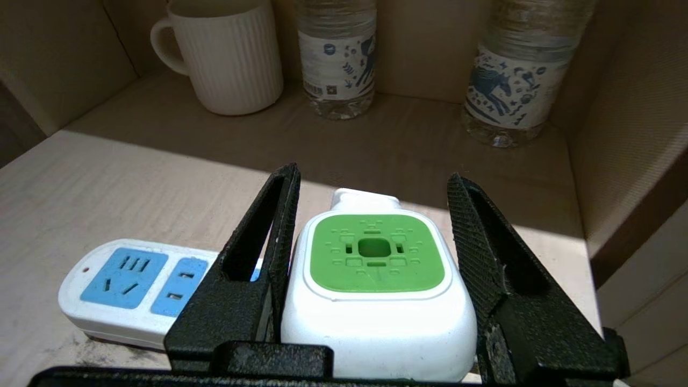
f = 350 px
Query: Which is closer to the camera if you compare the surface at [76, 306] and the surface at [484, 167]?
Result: the surface at [76, 306]
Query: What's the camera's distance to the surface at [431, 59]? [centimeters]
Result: about 33.4 cm
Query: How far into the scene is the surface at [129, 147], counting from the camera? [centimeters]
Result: about 31.9 cm
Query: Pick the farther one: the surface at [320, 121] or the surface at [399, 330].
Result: the surface at [320, 121]
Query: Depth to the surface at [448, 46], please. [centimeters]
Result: about 32.2 cm
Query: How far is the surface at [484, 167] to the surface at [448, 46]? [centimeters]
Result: about 12.2 cm
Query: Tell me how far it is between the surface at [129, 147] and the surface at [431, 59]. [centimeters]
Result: about 29.8 cm
